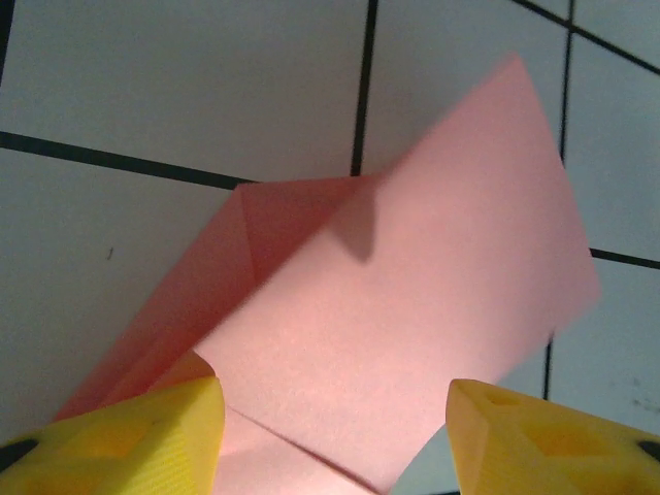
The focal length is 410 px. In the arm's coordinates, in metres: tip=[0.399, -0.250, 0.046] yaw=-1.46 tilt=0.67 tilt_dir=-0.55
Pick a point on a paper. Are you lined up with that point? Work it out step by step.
Paper: at (335, 299)
Spot straight below the gripper: (286, 368)
Gap right in the picture ~ 0.016 m
Gap up in the picture ~ 0.020 m
Picture right, in the arm's axes = (cos(yaw), sin(yaw)) = (cos(-1.46), sin(-1.46)) = (0.111, -0.994)
Picture up, in the arm's axes = (-sin(yaw), cos(yaw)) = (0.994, 0.111)
Move = gap right * picture right + gap up * picture up = 0.016 * (0.111, -0.994) + 0.020 * (0.994, 0.111) = (0.022, -0.014) m
Target = tip + move = (0.399, -0.250) + (0.022, -0.014) = (0.421, -0.264) m
Length of the move = sqrt(0.022**2 + (-0.014)**2) = 0.026 m
Lined up (within 0.02 m)? 0.026 >= 0.02, so no
